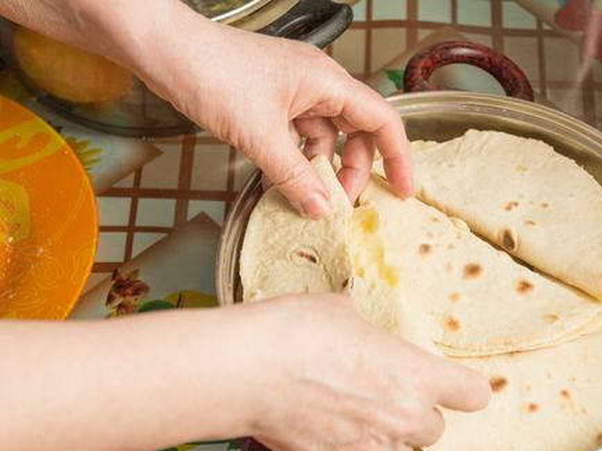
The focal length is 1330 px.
how far away is the stack of flatbread at [491, 293] from the camera in this shot
Answer:
73 cm
In this picture, how far from the camera is the yellow fruit?
Answer:
80 cm
How far off is the yellow fruit at [68, 70] from the folded flatbread at [458, 283]?
Answer:
27 cm
Compute the depth of the folded flatbread at [458, 283] in camera coordinates.
Answer:
73 cm
Which is farther away in this picture, the spot at [597, 171] or the spot at [303, 380]?
Answer:
The spot at [597, 171]
What's the depth of the spot at [561, 269] in this frame?
Answer:
74 cm
